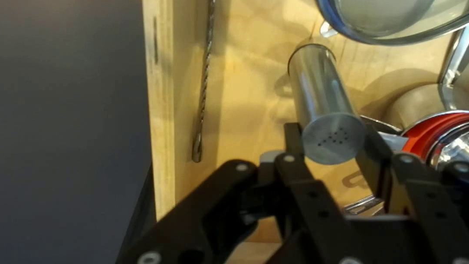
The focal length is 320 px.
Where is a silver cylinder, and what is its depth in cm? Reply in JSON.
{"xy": [334, 133], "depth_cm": 15.9}
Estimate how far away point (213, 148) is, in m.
0.29
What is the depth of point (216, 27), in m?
0.23
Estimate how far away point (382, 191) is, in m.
0.13
